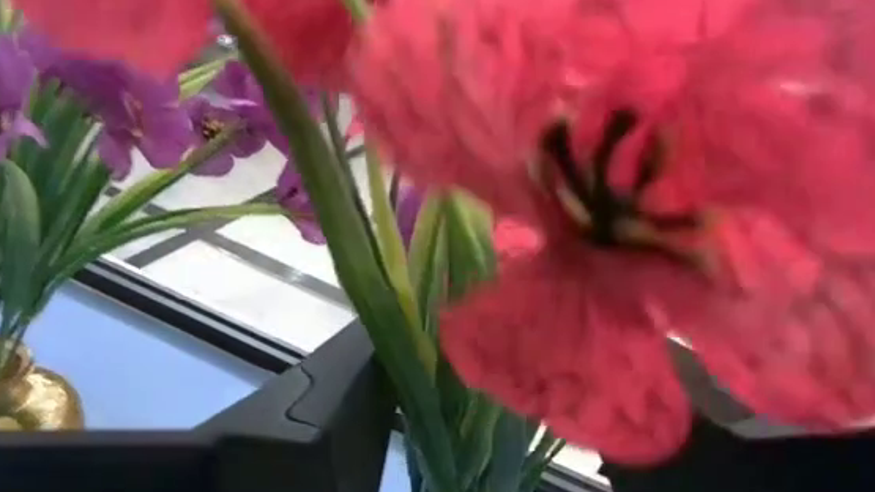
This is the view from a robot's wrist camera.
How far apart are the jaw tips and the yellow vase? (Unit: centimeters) around 23.0 cm
